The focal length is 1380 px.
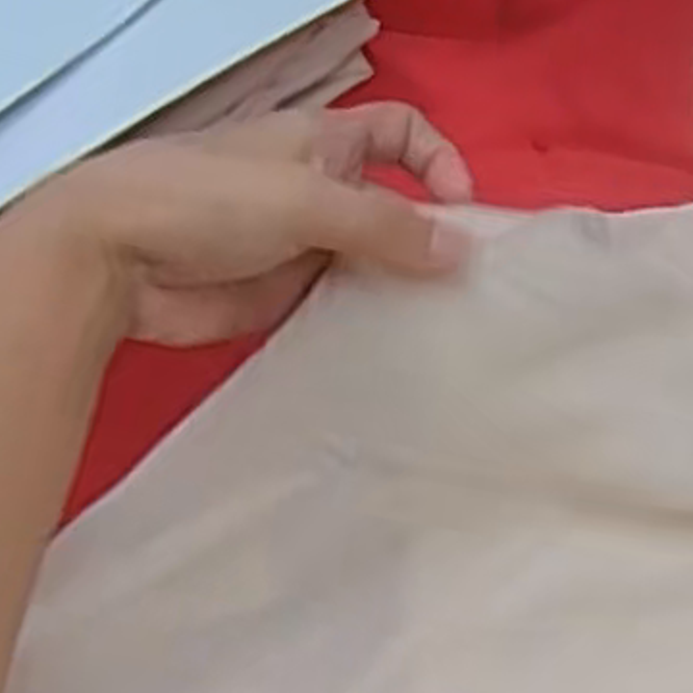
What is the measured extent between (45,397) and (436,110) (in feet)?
0.89

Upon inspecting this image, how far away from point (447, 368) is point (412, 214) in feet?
0.18

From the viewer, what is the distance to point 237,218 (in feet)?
1.26

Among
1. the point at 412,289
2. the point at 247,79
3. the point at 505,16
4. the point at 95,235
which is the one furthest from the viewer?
the point at 505,16

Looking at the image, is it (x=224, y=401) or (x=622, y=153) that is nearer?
(x=224, y=401)

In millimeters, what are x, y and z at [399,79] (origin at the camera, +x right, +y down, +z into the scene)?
(23, -115, 589)

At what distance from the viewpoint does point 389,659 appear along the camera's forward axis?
43.5cm

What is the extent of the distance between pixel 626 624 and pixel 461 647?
52mm

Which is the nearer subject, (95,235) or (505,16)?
(95,235)

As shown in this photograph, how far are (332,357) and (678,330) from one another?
12.7cm

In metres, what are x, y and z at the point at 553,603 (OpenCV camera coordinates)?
(0.065, 0.079, 0.439)

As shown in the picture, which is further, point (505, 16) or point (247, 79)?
point (505, 16)

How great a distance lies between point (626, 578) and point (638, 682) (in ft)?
0.10

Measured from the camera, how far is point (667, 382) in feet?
1.53

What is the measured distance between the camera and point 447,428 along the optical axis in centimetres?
43.9

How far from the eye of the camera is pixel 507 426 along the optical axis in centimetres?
44.0

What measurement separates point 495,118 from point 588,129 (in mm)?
39

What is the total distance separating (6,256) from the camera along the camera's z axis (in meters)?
0.36

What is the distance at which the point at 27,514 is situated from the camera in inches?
13.87

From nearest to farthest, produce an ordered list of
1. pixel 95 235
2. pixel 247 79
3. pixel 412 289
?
pixel 95 235 < pixel 412 289 < pixel 247 79

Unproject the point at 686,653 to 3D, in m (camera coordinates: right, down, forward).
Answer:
(0.105, 0.094, 0.437)

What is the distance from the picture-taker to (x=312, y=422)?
1.433ft

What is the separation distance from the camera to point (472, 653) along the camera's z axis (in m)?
0.44
